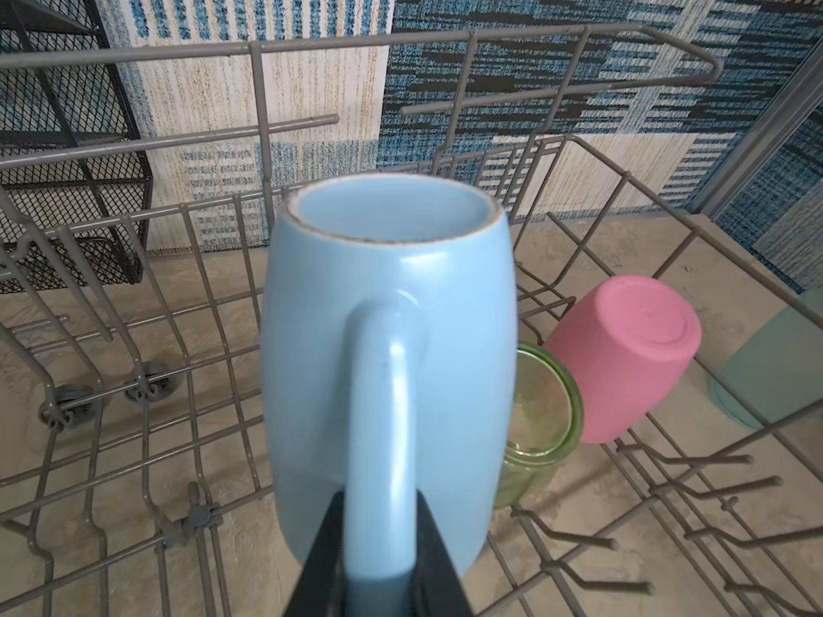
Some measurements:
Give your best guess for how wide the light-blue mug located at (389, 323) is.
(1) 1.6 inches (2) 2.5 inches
2
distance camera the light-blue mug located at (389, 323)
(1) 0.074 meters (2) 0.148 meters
1
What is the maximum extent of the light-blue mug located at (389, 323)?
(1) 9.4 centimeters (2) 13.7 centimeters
1
